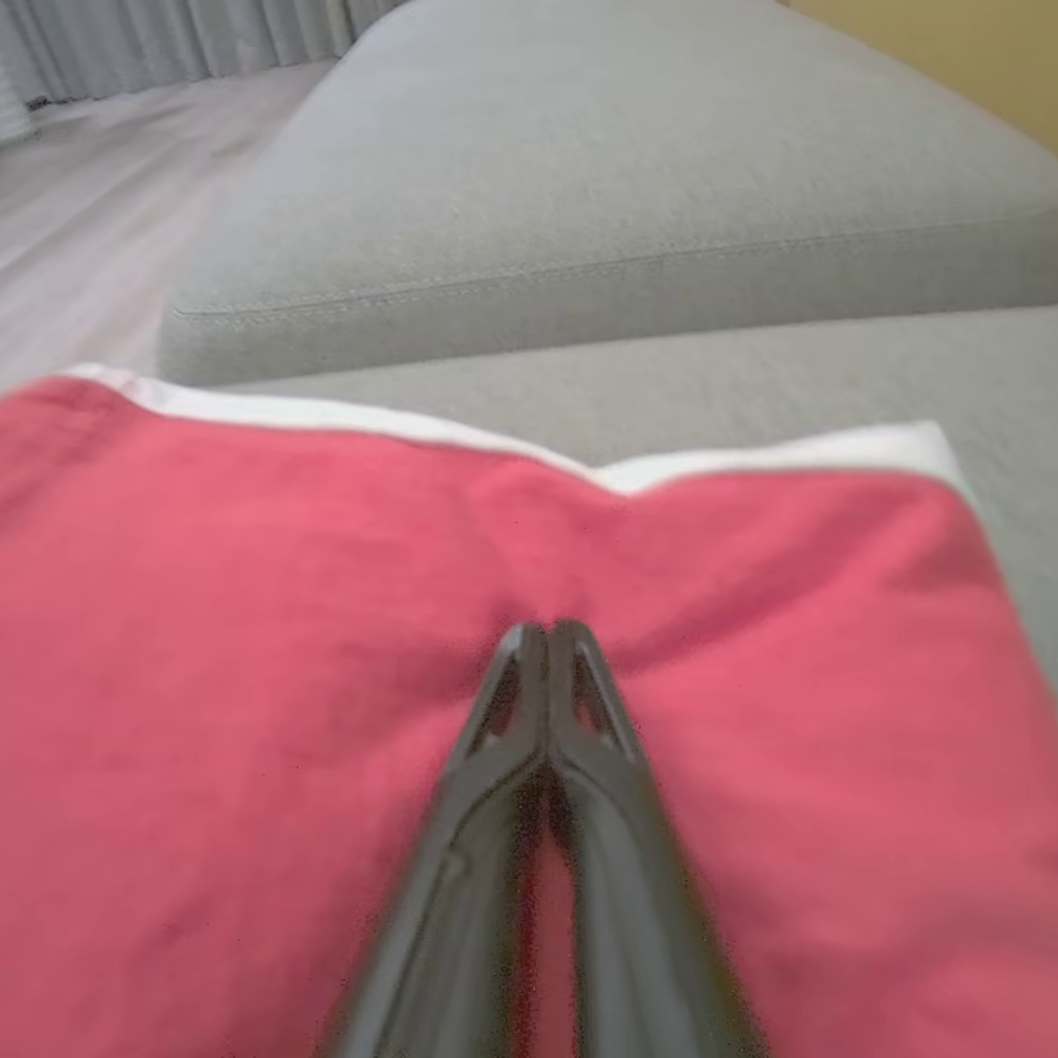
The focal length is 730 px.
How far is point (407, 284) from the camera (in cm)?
38.3
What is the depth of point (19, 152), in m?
2.337
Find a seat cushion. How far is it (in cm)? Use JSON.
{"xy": [567, 171], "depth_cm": 40.4}
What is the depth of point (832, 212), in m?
0.373
